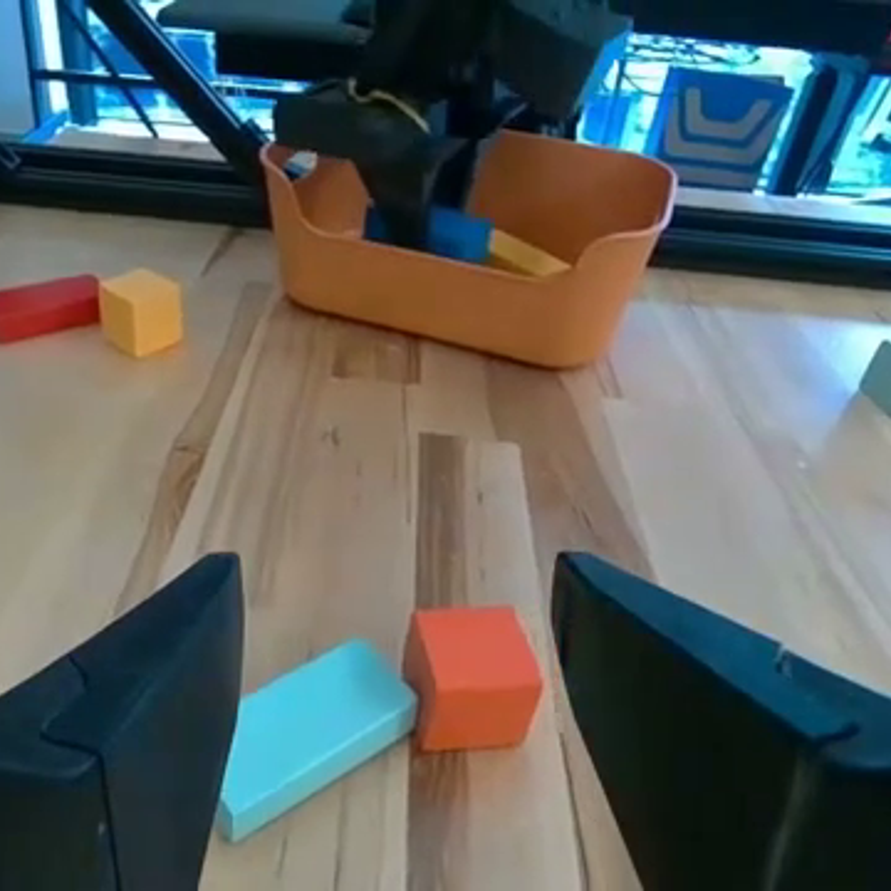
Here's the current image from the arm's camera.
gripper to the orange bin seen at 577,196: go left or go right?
Hmm, right.
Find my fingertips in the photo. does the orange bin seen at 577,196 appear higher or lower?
In the photo, the orange bin seen at 577,196 appears higher than the fingertips.
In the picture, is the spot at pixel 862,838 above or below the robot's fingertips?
In the picture, the spot at pixel 862,838 is below the robot's fingertips.
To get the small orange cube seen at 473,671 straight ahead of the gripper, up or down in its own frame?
Shift down.
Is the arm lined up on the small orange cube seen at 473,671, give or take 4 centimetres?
Nope
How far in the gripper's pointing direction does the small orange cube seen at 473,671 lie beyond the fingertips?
Roughly 0.085 metres ahead of the tips.
